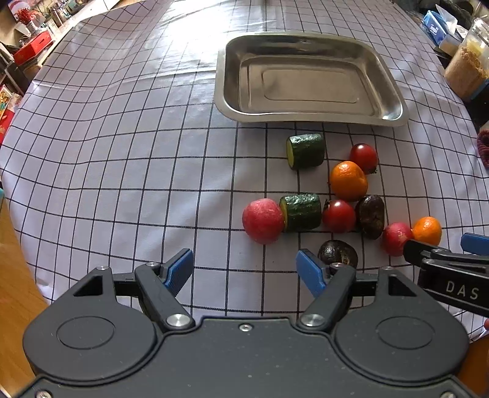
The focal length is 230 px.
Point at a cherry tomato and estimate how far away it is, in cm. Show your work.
Pixel: (339, 216)
Edge pixels: (338, 199), (338, 233)
Span in pixels = 233 - 199 = 34 px
True span ≈ 3.3 cm
Distance from the camera = focal length · true span / span in pixels = 230 · 3.3 / 34 = 22.3 cm
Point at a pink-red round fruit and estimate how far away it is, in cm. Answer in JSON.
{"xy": [263, 219], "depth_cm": 19.6}
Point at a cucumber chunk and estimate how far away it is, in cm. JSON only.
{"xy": [301, 212], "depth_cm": 20.0}
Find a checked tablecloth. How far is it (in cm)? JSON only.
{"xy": [123, 153], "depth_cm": 26.9}
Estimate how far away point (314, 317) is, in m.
0.06
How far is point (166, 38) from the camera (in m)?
0.35
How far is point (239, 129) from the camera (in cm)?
26.9
